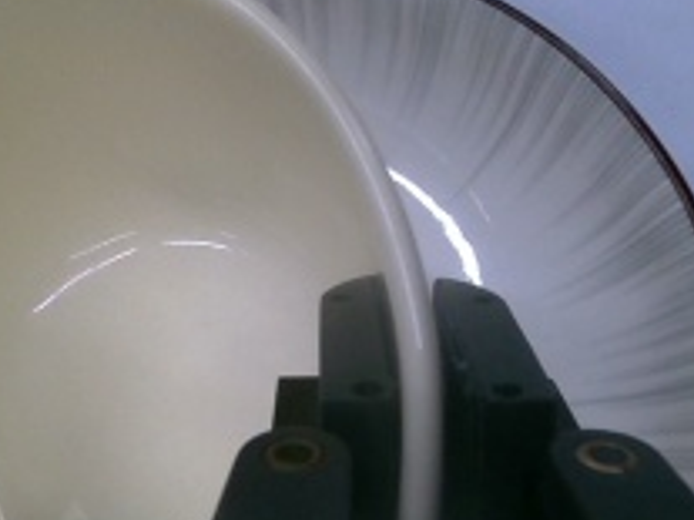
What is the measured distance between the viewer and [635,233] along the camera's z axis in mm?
122

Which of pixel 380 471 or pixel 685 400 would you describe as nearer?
pixel 380 471

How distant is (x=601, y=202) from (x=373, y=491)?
7.5 centimetres

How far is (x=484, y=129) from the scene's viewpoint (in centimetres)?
14.3

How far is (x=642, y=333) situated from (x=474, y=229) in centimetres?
3.8

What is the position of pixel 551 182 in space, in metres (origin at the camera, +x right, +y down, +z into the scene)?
(0.037, -0.014, 0.134)

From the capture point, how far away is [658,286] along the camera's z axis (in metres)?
0.12

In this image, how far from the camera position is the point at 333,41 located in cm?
15.4

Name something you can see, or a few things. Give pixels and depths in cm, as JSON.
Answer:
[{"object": "white plate", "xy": [568, 179], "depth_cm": 13.1}]

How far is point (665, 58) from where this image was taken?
156 mm

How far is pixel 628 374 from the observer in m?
0.12

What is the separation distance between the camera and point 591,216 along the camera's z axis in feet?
0.42

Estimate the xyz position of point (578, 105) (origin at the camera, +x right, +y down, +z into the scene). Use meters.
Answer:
(0.040, -0.026, 0.127)

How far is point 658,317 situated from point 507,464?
60 mm

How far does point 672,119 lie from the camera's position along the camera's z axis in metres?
0.15

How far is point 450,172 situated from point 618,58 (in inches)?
1.85
